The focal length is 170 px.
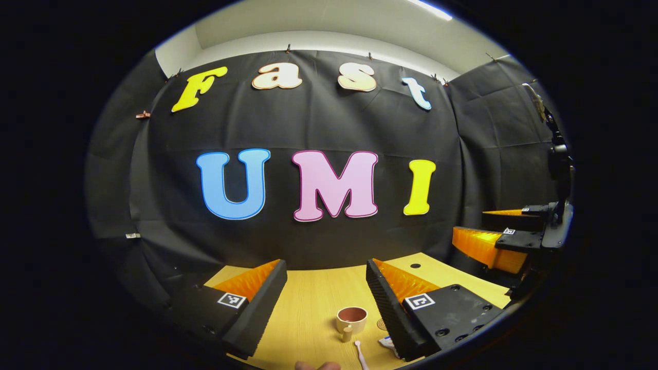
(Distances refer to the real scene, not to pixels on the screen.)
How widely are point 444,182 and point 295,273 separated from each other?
82.4 cm

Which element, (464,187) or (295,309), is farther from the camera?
(464,187)

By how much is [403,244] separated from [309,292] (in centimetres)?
46.3

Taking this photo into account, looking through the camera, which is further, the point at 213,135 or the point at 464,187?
the point at 464,187

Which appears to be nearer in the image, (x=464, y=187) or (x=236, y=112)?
(x=236, y=112)

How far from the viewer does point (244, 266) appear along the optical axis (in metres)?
0.554

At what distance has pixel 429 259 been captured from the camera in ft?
1.912

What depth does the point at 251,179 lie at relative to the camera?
1.699 feet

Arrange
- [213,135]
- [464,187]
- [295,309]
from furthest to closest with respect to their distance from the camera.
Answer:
[464,187]
[213,135]
[295,309]

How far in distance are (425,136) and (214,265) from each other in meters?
1.167

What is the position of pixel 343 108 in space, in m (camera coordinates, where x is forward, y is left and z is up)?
(0.555, -0.058, 0.351)

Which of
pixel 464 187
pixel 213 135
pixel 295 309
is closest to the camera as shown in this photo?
pixel 295 309

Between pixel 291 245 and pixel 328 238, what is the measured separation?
14.1 cm

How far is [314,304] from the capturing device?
366mm

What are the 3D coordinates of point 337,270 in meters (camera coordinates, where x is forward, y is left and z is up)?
(0.592, -0.037, -0.369)

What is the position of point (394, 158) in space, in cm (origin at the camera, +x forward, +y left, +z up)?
(61.7, -26.6, 14.5)

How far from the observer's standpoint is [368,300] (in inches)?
14.90

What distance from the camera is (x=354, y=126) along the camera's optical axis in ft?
1.857

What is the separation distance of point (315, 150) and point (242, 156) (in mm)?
261

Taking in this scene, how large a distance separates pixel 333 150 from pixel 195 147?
553 millimetres

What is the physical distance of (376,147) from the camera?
0.593 m

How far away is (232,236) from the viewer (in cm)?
53.4

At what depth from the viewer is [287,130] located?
1.735 feet
